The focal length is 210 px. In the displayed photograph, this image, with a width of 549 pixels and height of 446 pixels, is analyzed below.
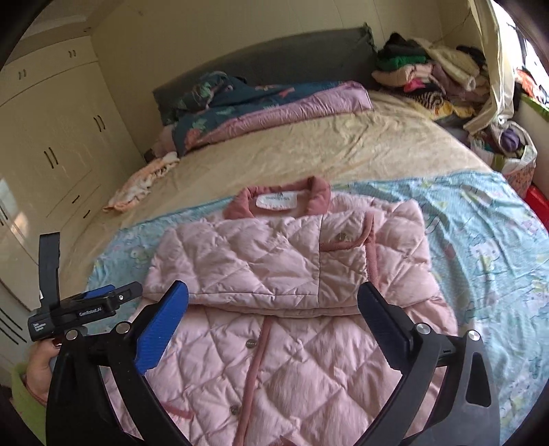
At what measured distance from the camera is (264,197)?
46.8 centimetres

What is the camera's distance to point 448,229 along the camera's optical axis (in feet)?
0.969

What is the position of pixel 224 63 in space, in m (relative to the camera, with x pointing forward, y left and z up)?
(1.398, 0.420, 1.409)

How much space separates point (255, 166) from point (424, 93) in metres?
1.242

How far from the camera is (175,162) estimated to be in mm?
1115

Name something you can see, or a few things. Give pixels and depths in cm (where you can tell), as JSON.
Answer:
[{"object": "white label", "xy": [278, 200], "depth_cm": 45.7}, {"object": "darker pink collar", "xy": [318, 197], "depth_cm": 40.7}, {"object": "round snap", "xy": [340, 236], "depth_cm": 28.0}, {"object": "pale blue cartoon-print blanket", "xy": [488, 241]}, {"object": "bed", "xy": [329, 147], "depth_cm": 67.4}, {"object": "folded quilt", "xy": [275, 103], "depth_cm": 103.0}]

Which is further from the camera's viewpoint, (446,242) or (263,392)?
(446,242)

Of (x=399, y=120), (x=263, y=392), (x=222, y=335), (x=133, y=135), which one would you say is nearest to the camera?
(x=263, y=392)

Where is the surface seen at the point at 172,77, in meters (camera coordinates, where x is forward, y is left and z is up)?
(1.600, 1.044, 1.541)

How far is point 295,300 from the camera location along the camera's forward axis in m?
0.253

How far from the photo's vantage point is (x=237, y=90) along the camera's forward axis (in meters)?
1.201

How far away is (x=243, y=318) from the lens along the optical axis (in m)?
0.278

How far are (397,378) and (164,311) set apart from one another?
232 mm

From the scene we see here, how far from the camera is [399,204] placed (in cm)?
31.4

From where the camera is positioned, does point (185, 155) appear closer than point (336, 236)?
No

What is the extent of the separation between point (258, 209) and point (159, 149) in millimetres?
1421

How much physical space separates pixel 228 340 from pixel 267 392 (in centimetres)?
9.4

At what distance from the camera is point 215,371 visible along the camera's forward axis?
0.719 ft
